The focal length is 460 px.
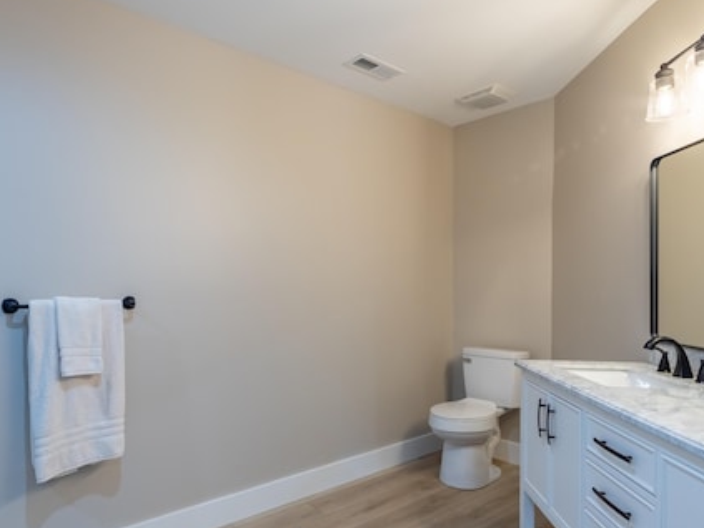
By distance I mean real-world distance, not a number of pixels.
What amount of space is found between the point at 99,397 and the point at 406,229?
2160 mm

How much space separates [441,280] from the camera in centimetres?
343

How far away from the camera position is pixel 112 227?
184 centimetres

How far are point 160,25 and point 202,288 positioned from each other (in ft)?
3.97

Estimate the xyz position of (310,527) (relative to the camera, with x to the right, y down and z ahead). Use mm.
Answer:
(-215, 1309, 2206)

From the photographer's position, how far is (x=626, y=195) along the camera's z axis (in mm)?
2377

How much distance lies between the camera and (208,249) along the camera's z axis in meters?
2.17

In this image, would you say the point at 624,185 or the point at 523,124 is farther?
the point at 523,124

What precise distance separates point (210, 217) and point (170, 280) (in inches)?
14.6

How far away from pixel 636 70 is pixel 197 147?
203 cm

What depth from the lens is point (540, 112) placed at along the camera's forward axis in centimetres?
315

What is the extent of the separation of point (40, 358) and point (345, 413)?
68.9 inches

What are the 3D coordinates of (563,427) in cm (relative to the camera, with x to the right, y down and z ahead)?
(75, 60, 177)

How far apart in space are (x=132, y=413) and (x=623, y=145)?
2575 millimetres

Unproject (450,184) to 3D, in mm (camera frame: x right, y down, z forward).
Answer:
(681, -569, 3509)

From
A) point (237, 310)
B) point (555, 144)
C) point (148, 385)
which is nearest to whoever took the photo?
point (148, 385)

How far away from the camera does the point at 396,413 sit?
3077 mm

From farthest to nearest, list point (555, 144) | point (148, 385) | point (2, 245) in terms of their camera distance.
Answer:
point (555, 144) > point (148, 385) > point (2, 245)

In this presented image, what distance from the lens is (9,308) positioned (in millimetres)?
1523

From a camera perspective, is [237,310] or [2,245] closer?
[2,245]

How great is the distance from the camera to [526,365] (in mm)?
2086

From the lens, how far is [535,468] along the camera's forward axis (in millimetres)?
2004
